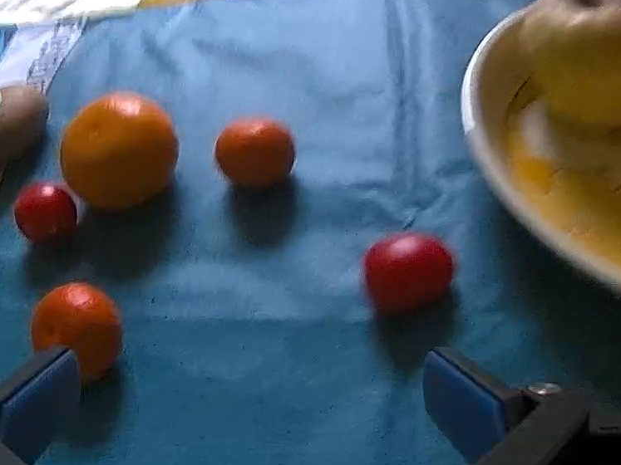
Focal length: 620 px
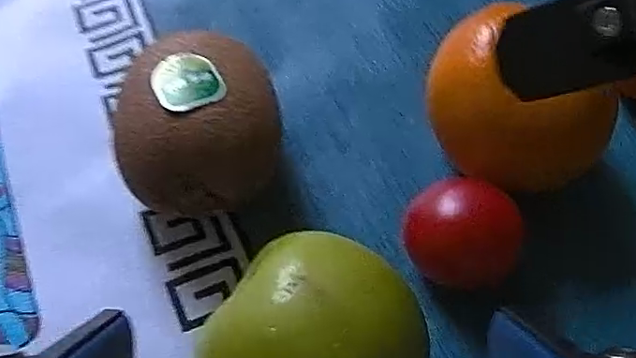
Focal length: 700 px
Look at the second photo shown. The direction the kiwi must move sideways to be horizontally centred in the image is right.
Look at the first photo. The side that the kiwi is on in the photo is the left.
